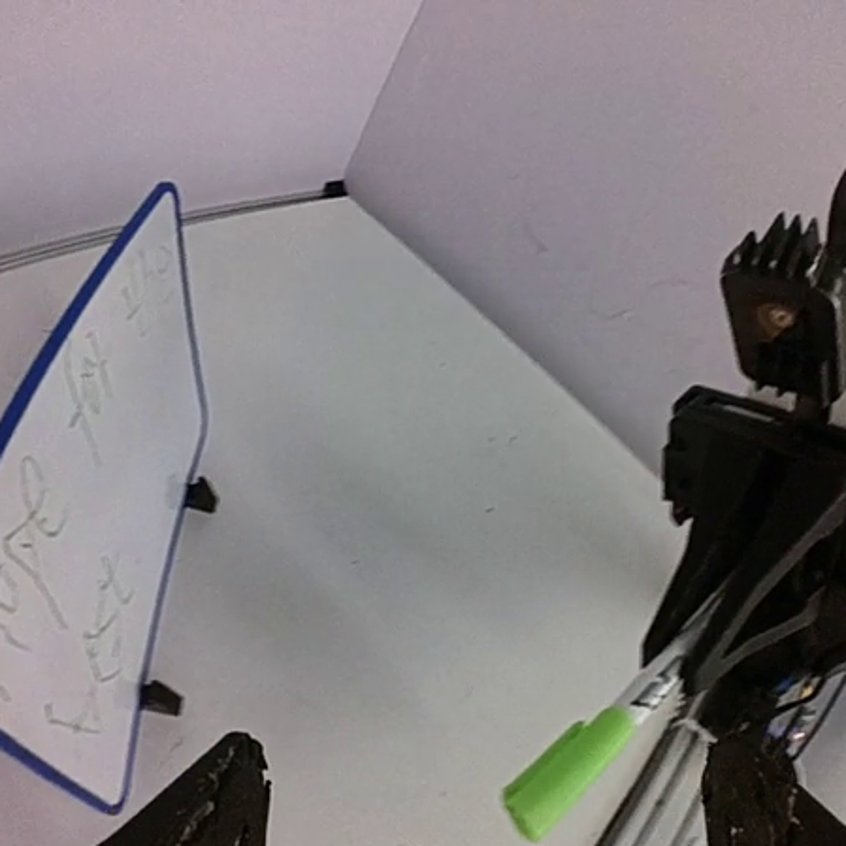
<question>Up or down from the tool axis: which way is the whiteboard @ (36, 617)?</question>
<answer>The gripper should go down.</answer>
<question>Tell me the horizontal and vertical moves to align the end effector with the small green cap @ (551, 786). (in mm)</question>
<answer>Go 14mm right and 43mm down.</answer>
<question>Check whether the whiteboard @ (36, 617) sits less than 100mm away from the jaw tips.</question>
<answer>no</answer>
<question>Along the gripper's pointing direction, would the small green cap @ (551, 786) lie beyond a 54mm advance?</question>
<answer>no</answer>
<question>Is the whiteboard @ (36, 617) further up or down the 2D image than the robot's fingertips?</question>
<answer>In the 2D image, the whiteboard @ (36, 617) appears further up.</answer>
